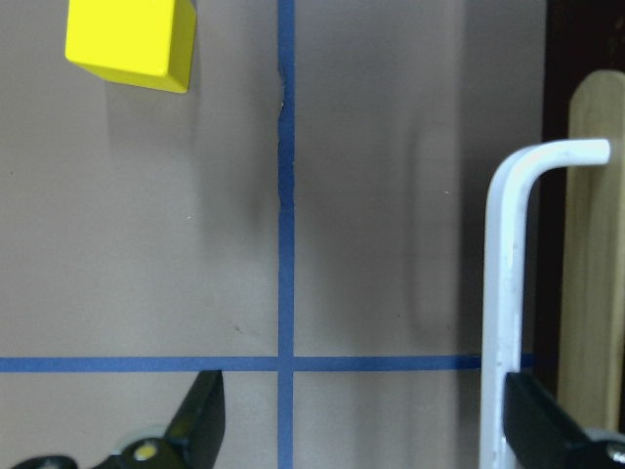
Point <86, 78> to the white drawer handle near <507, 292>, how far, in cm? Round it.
25 cm
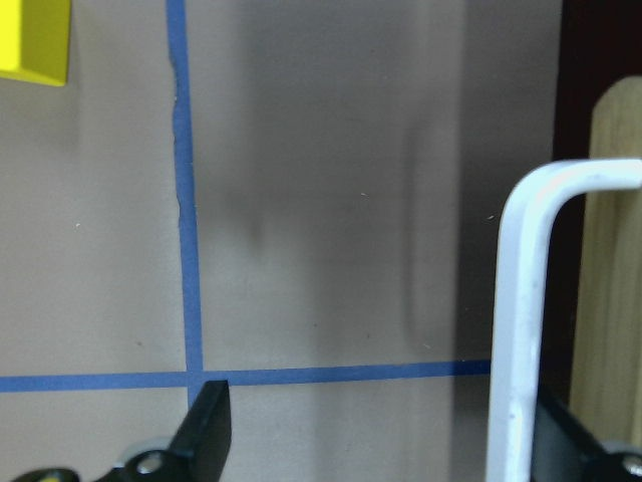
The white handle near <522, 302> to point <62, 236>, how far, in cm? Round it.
24 cm
